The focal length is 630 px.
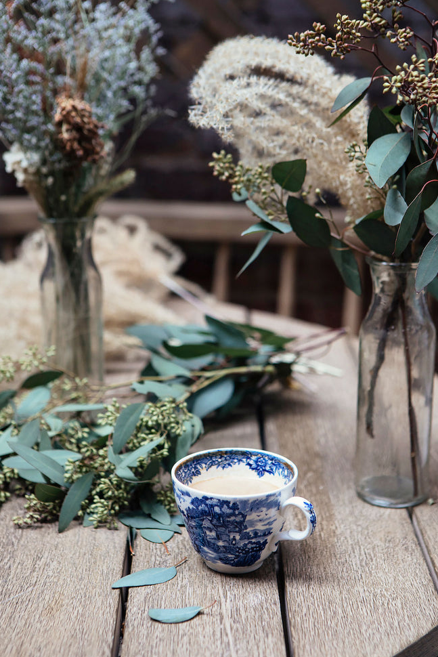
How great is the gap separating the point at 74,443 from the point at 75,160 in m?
0.38

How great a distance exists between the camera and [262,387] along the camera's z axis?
1.01m

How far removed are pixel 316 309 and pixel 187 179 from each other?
0.64m

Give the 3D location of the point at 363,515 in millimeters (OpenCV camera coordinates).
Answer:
(165, 212, 716)

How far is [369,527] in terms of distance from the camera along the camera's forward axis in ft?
2.26

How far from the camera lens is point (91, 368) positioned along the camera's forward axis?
0.97m

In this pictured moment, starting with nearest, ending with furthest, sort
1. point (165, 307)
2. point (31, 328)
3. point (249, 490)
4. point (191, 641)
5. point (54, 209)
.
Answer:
point (191, 641)
point (249, 490)
point (54, 209)
point (31, 328)
point (165, 307)

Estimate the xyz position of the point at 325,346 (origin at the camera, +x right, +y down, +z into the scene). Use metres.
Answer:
(0.22, 0.04, 1.29)

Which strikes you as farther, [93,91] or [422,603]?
[93,91]

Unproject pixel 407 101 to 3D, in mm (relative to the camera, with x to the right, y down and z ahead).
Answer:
(187, -225, 618)

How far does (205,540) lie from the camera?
58cm

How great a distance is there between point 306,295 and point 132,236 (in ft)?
2.46

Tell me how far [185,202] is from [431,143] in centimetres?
151

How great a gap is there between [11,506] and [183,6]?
6.02 ft

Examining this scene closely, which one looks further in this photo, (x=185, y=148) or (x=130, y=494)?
(x=185, y=148)

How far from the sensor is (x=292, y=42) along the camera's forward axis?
60cm

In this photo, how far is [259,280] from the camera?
225 cm

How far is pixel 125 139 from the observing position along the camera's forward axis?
2.11 meters

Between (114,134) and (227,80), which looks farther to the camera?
(114,134)

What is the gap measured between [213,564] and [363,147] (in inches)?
19.6

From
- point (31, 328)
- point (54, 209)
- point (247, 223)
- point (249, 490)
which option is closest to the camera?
point (249, 490)

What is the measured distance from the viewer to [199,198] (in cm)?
216

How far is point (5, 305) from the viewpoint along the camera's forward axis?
3.85 feet
